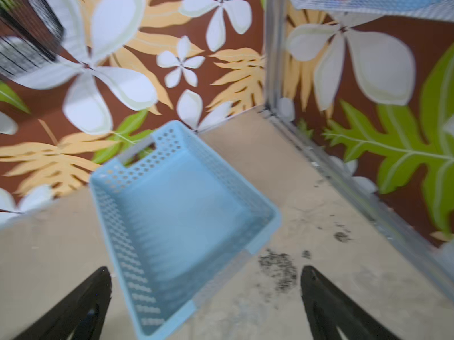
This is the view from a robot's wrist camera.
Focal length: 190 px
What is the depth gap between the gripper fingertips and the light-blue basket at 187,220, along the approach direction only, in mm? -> Around 217 millimeters forward.
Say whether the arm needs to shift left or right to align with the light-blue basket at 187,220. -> That's left.
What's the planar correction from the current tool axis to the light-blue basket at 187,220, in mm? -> The gripper should go 34 millimeters left and 154 millimeters down.
